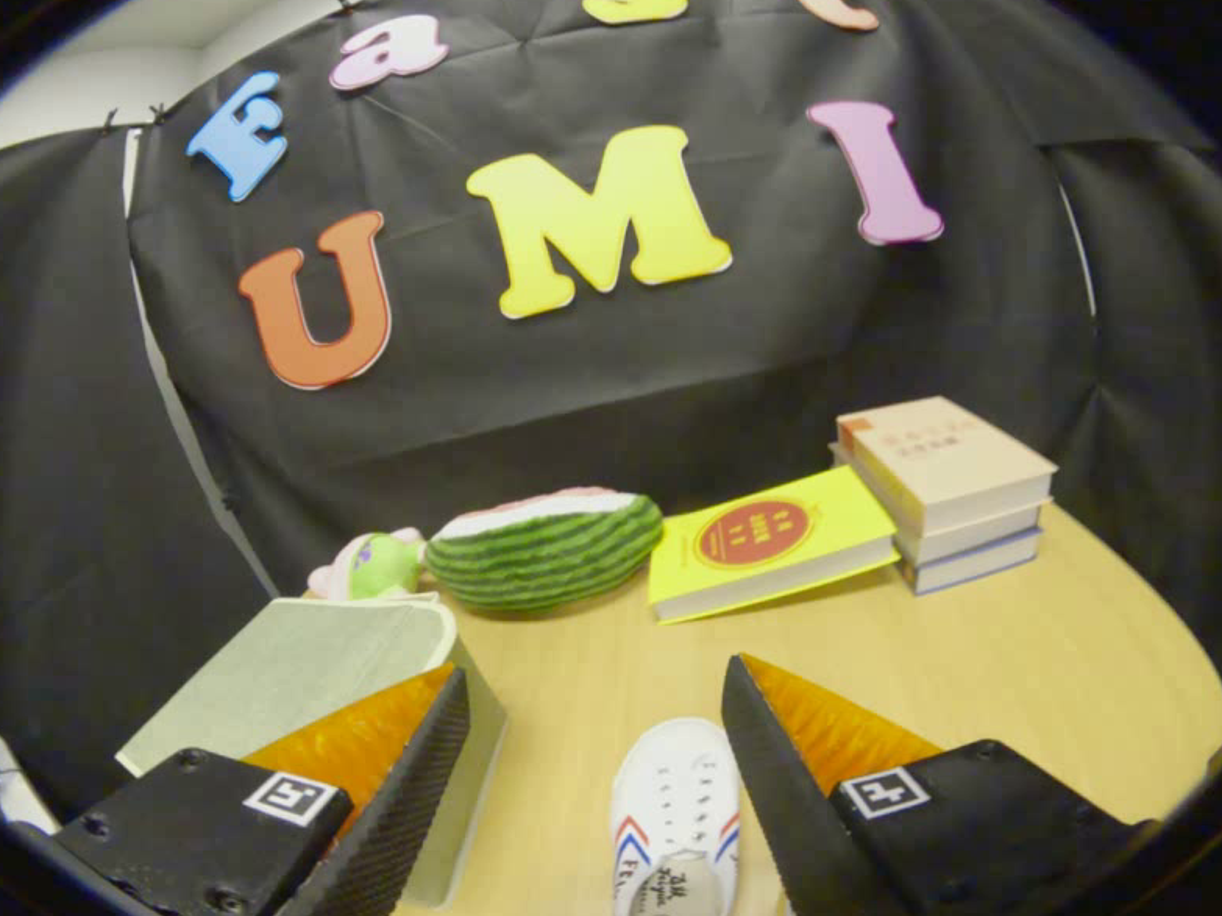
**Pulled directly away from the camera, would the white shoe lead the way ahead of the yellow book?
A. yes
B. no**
B

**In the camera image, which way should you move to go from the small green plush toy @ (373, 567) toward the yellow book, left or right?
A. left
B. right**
B

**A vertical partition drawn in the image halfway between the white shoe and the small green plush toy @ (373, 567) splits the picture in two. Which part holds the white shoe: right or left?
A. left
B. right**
B

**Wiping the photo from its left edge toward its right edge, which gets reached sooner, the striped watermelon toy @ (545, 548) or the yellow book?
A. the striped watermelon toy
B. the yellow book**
A

